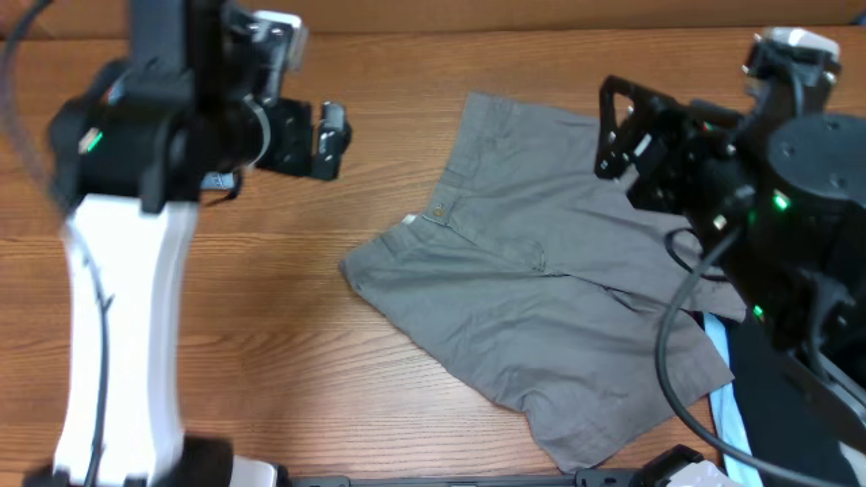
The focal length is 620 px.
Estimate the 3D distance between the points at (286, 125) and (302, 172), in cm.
4.2
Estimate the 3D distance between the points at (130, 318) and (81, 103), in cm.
13.1
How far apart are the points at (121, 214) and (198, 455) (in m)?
0.188
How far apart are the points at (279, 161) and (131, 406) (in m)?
0.236
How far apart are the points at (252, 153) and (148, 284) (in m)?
0.160
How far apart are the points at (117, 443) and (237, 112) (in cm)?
24.6
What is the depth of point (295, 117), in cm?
51.6
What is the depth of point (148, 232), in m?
0.361
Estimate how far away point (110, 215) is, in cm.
36.1
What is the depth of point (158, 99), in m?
0.409
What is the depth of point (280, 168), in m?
0.531
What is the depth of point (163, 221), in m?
0.365
